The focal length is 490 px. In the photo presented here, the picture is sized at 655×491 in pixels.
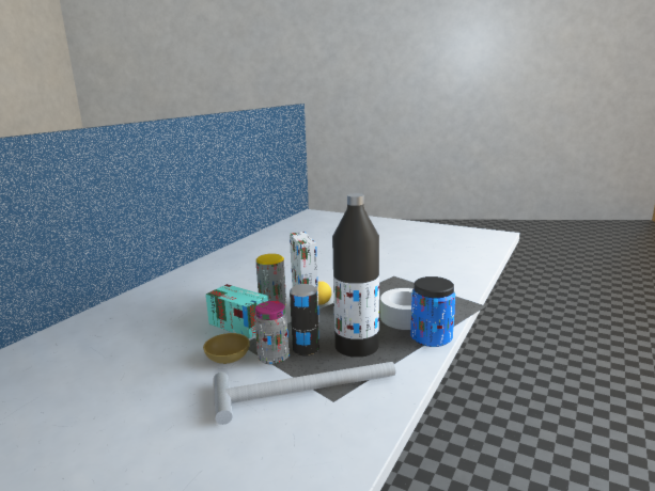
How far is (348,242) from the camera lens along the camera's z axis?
0.886m

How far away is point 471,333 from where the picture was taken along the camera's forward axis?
2.403 m

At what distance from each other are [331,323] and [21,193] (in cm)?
70.5

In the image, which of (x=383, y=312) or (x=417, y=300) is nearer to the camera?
(x=417, y=300)

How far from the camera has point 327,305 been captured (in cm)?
117.8

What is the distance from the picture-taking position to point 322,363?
3.086ft

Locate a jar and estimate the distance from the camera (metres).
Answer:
(433,311), 0.956 metres

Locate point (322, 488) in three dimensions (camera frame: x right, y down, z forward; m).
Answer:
(-0.007, 0.322, 0.655)

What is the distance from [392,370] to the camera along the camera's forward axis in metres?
0.882

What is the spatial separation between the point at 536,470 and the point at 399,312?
3.043 feet

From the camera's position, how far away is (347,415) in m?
0.794

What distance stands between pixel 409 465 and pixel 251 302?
0.925 metres

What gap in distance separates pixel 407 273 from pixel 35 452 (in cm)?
93.2

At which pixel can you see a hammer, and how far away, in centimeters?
(289, 386), 84.0 centimeters

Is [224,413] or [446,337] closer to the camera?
[224,413]

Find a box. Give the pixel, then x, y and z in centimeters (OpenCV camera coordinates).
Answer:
(233,309), at (-19.8, 13.4, 104.0)

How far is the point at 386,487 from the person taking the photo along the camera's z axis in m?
1.519

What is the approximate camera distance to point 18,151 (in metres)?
1.002

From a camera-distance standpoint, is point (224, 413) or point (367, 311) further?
point (367, 311)

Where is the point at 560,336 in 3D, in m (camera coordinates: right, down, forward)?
(1.103, 0.434, 2.353)

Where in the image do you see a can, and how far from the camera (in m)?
[305, 319], 0.937 m
